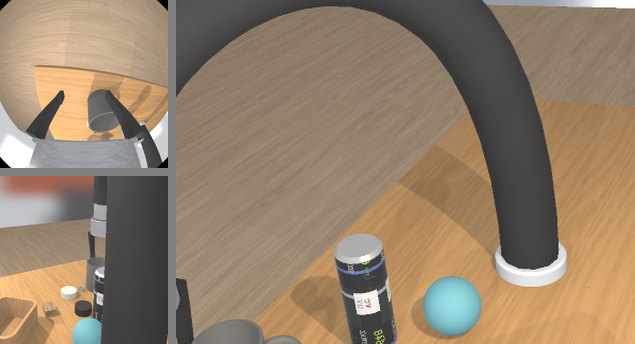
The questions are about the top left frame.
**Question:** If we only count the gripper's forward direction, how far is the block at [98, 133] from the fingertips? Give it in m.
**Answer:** Looks like 0.028 metres.

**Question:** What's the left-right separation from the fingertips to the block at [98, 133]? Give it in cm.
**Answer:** Roughly 6.2 centimetres right for the block at [98, 133].

